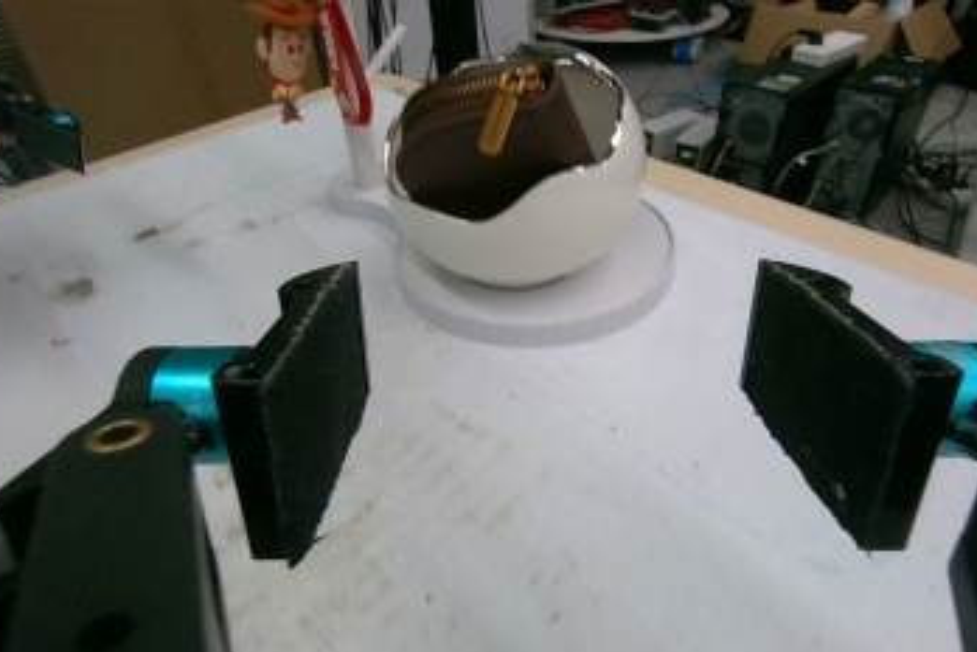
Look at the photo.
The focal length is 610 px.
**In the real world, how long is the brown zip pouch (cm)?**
8.8

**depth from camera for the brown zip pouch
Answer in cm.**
24.5

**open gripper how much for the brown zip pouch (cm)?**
5.7

